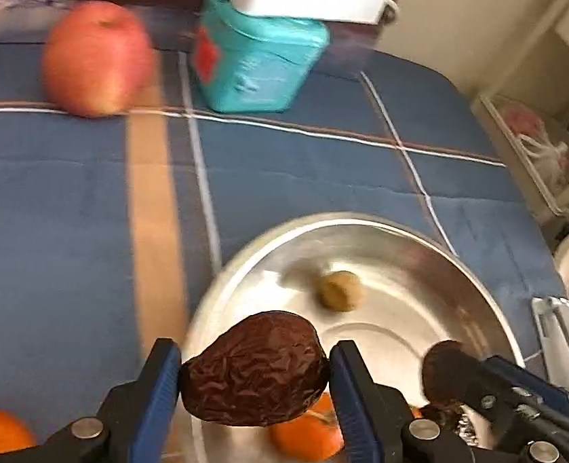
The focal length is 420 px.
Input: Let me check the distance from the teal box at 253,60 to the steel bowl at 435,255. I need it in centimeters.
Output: 18.1 centimeters
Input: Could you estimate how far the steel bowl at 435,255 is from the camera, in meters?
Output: 0.270 meters
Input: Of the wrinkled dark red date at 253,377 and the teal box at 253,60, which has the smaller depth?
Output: the wrinkled dark red date
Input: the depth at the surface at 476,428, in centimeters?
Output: 23.9 centimeters
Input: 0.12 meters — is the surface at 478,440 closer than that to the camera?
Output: nope
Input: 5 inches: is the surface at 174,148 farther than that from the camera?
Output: yep
